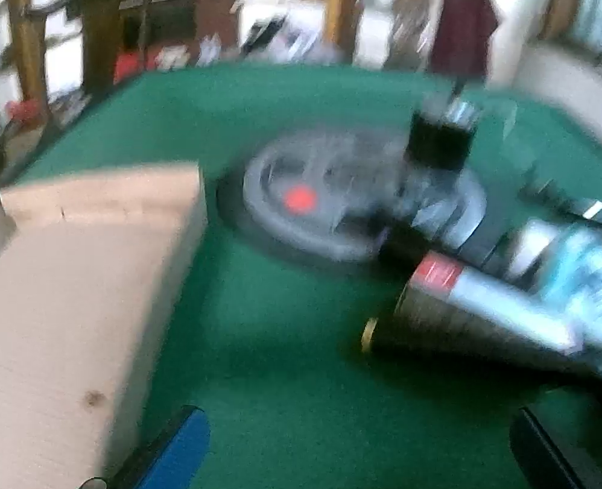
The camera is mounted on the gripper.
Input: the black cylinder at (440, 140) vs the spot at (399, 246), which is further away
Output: black cylinder at (440, 140)
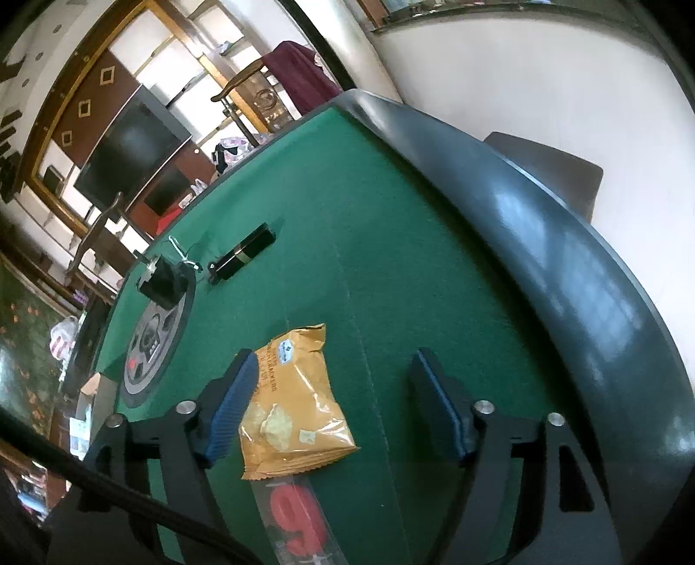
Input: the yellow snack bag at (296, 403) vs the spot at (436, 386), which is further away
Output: yellow snack bag at (296, 403)
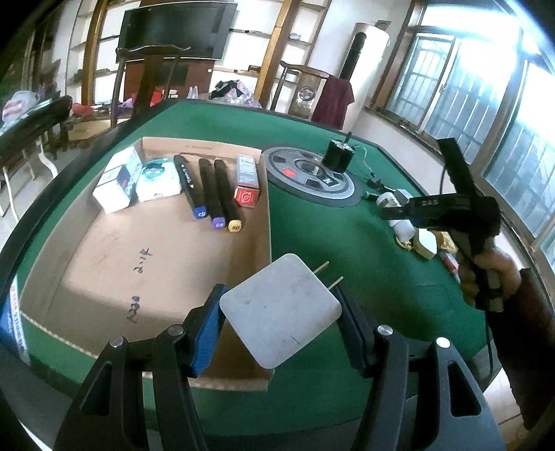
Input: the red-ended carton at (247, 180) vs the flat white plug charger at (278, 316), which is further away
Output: red-ended carton
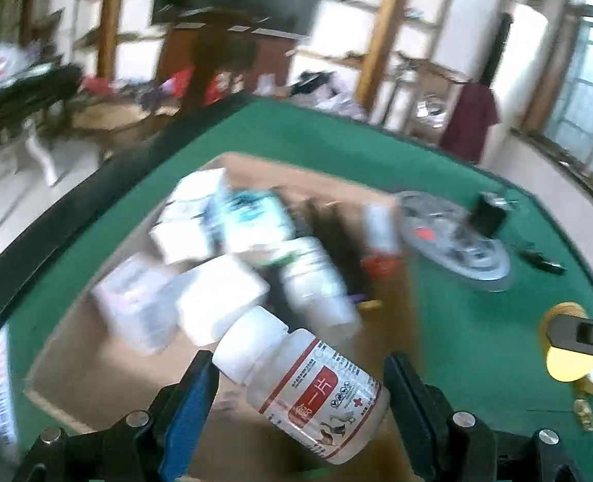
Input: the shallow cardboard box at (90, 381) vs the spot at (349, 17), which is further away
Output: spot at (349, 17)
